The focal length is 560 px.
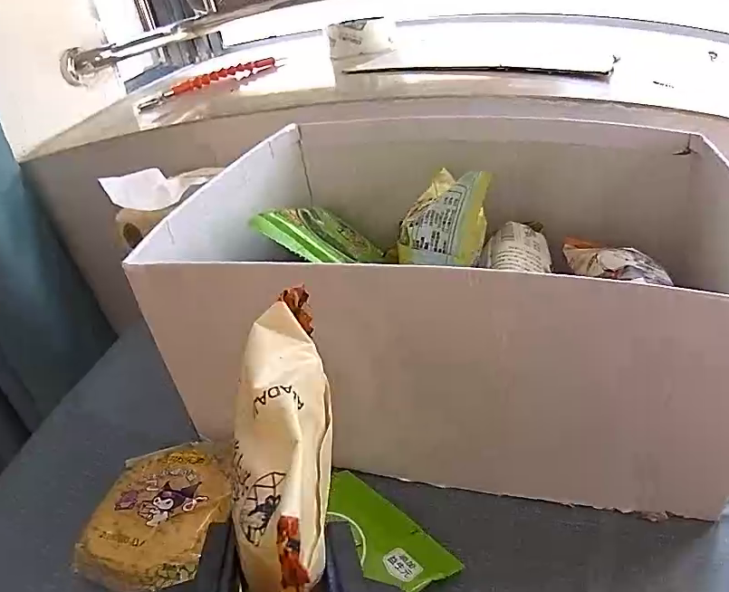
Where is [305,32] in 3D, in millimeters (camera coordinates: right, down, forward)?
(-92, -510, 982)

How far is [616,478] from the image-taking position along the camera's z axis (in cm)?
21.8

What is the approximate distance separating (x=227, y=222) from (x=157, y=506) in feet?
0.56

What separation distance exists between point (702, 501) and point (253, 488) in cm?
22.0

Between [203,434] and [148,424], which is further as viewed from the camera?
[148,424]

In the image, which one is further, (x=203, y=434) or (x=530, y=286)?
(x=203, y=434)

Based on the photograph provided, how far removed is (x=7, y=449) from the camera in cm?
68.4

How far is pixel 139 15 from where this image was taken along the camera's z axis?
896 millimetres

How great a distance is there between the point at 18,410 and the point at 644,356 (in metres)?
0.77

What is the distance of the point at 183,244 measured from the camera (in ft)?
0.94

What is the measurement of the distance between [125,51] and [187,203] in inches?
26.87

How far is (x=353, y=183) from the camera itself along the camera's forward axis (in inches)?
15.97

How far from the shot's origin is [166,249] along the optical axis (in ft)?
0.90

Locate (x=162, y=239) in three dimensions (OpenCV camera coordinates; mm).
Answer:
(-101, -31, 271)

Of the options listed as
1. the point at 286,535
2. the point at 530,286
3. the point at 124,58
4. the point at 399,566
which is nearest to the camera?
the point at 286,535

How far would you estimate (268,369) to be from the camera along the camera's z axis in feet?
0.33

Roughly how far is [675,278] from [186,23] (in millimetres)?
906

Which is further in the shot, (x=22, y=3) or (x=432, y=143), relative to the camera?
(x=22, y=3)

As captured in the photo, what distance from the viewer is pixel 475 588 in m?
0.21

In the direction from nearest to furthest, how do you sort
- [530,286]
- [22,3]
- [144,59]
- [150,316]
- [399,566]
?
[530,286] < [399,566] < [150,316] < [22,3] < [144,59]

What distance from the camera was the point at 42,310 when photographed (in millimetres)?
612

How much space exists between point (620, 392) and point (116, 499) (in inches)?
9.59

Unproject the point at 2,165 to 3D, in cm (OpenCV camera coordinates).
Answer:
(-41.5, -17.5, 54.9)
